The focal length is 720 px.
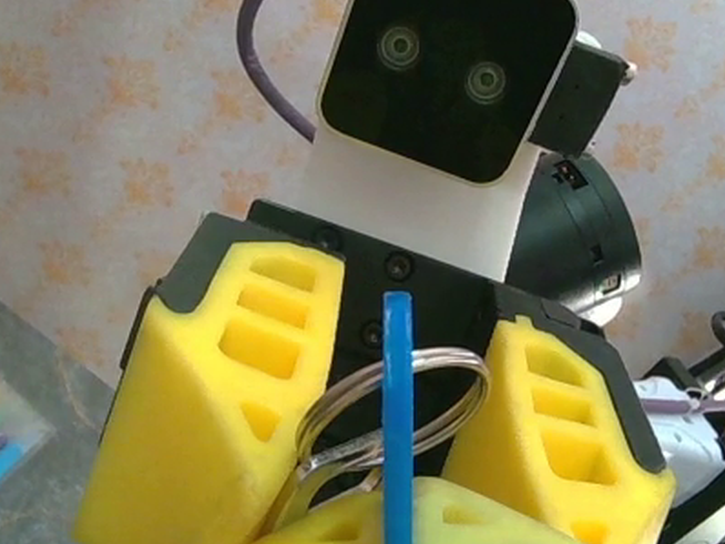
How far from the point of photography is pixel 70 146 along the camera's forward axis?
671 mm

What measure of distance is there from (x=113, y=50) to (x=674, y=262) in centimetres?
57.4

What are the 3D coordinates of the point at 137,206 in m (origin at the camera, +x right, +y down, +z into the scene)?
(-0.215, -0.063, 0.695)

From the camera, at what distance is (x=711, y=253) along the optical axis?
70.9 cm

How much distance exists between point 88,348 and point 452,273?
0.686m

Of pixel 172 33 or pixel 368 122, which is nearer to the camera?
pixel 368 122

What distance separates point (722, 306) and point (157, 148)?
0.591 metres

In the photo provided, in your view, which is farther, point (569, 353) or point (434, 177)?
point (434, 177)

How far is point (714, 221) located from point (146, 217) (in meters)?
0.559

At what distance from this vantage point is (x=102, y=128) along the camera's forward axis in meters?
0.664

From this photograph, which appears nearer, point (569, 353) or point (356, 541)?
point (356, 541)

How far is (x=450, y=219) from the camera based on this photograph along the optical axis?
162 millimetres

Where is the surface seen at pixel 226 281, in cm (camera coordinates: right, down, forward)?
(-2.0, 0.1, 10.9)

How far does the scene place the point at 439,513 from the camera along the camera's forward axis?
81mm

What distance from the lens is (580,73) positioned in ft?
0.476

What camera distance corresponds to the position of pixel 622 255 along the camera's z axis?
231 mm

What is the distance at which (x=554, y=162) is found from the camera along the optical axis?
238mm

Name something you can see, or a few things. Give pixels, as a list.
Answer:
- silver keyring (408, 388)
